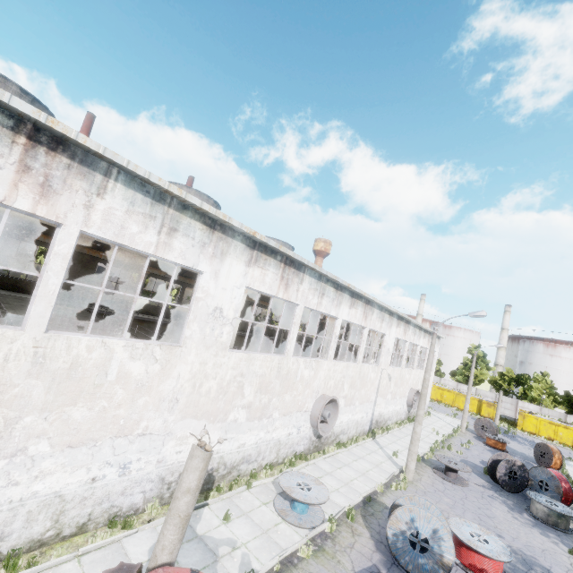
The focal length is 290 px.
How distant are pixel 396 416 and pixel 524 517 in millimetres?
12269

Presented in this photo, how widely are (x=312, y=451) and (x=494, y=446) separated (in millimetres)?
22811

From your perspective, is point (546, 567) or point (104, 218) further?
point (546, 567)

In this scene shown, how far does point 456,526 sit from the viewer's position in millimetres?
11281

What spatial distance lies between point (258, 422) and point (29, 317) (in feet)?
31.1

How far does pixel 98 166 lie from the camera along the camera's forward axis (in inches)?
287

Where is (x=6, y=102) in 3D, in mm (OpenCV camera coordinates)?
(-5535, -3640, 5668)

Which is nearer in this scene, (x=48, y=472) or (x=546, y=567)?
(x=48, y=472)

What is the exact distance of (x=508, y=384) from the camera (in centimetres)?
5128

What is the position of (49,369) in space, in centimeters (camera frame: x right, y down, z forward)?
(-579, 202, 700)

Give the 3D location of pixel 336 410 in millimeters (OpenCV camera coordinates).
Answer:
(2981, 7439, 17188)

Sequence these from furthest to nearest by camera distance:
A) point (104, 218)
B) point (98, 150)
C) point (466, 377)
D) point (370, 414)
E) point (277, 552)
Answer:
1. point (466, 377)
2. point (370, 414)
3. point (277, 552)
4. point (104, 218)
5. point (98, 150)

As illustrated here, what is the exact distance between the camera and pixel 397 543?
975cm

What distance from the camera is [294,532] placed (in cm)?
1005

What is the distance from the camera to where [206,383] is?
10.5 metres

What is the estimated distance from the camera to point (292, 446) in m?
15.1

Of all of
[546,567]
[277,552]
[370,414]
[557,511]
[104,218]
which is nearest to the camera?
[104,218]

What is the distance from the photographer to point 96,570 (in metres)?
7.07

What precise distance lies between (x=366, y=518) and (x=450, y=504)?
618cm

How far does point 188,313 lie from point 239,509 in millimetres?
7450

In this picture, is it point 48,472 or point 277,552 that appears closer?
point 48,472

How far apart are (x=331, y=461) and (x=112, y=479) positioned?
38.8 feet

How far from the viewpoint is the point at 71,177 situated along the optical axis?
690cm
